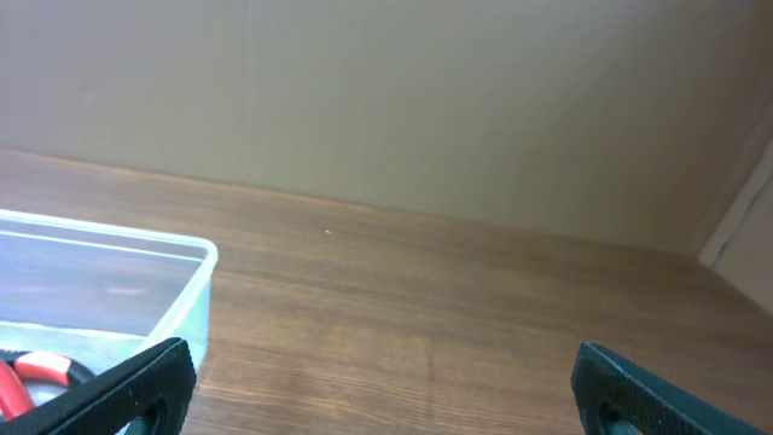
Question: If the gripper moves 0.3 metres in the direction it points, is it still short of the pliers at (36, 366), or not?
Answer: no

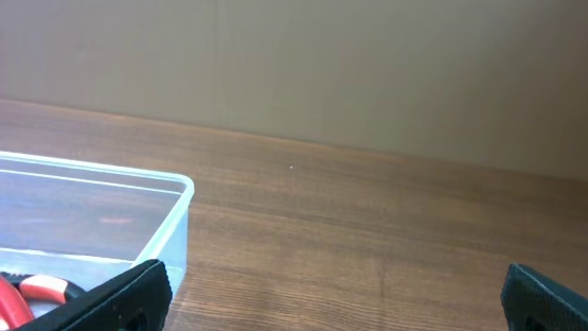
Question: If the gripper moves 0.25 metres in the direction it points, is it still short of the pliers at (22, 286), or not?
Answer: no

